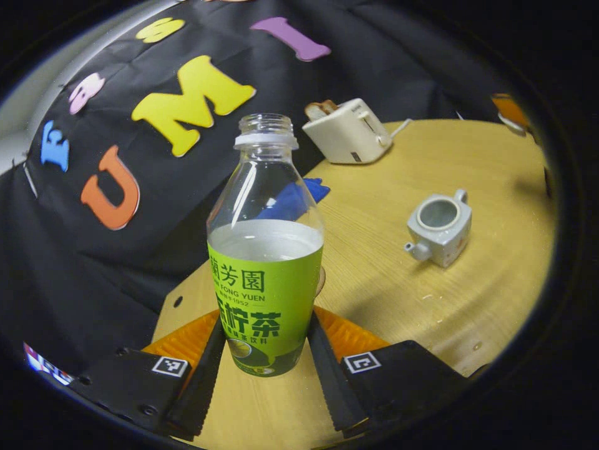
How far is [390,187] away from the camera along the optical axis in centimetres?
35.2

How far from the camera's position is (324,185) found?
529 mm

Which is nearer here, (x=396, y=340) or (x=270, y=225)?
(x=270, y=225)

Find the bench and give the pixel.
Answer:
(424, 300)

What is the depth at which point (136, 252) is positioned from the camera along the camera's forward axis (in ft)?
1.73

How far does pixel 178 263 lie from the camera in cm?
59.5

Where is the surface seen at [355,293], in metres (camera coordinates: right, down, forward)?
(0.075, 0.097, 0.232)

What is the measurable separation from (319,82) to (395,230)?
0.58 m

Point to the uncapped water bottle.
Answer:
(265, 262)

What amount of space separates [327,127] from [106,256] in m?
0.93

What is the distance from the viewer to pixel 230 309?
3.50 inches

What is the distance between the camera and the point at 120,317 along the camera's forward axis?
446 mm

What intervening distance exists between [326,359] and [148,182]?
0.66 m

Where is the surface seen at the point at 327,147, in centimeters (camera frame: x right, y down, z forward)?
(8.6, -24.3, 51.4)

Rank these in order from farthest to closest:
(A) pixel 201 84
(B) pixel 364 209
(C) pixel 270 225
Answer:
1. (A) pixel 201 84
2. (B) pixel 364 209
3. (C) pixel 270 225

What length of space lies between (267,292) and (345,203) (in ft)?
1.16

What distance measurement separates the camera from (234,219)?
0.268 ft

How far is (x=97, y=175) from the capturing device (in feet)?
1.30

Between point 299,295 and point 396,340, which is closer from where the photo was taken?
point 299,295

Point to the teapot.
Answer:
(439, 228)
